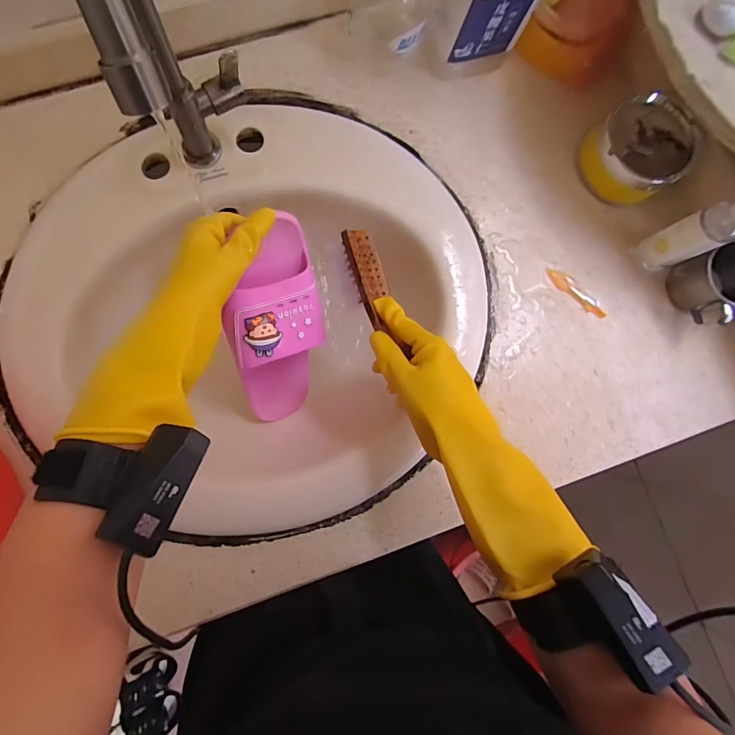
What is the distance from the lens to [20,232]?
16.29 inches

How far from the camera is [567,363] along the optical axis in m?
0.479

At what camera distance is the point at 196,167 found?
0.425 meters

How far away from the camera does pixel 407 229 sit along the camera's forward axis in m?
0.455

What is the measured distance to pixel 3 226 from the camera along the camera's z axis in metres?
0.410

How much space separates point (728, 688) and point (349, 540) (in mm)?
778

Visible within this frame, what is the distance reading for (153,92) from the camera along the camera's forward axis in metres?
0.162

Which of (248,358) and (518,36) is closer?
(248,358)

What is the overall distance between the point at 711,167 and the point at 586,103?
147mm

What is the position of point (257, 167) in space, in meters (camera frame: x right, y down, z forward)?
(-0.120, -0.215, 0.436)

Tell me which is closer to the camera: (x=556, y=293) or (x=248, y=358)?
(x=248, y=358)

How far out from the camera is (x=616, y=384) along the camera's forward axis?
48.1 centimetres

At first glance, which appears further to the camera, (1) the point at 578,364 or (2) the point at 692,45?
(1) the point at 578,364

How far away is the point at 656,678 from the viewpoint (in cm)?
25.4

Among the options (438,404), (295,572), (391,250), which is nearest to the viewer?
(438,404)

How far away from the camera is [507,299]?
0.477 metres

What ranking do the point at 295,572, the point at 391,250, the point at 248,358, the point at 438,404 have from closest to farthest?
1. the point at 438,404
2. the point at 248,358
3. the point at 295,572
4. the point at 391,250

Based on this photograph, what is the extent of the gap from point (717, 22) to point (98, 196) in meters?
0.565

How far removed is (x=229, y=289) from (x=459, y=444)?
0.215 metres

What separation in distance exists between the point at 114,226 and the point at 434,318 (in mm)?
349

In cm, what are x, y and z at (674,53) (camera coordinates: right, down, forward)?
(24.7, -25.6, 36.1)

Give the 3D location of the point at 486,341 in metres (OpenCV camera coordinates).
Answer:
(0.125, -0.029, 0.467)

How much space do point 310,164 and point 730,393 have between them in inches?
20.50
